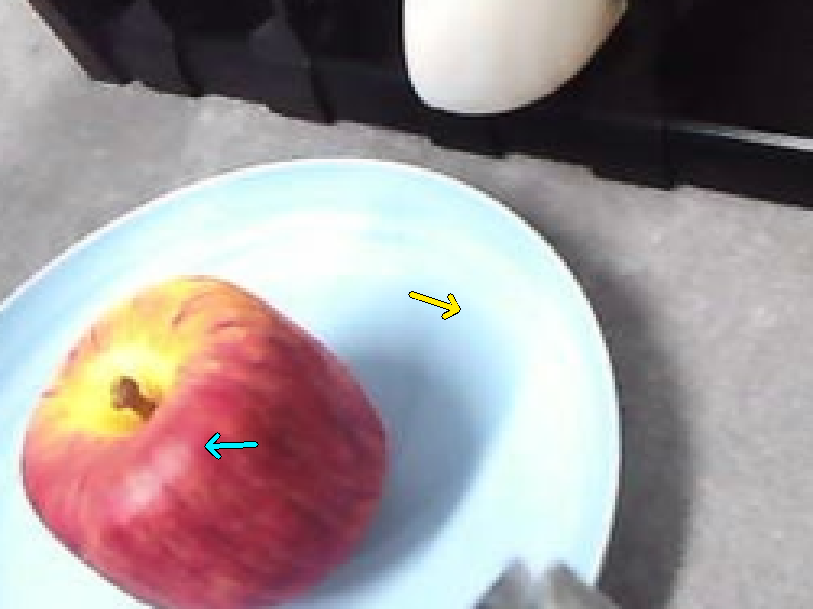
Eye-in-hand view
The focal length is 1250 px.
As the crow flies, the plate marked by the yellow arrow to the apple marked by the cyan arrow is 0.094 m.
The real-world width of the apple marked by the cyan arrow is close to 0.075 m.
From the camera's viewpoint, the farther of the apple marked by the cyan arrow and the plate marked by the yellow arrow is the plate.
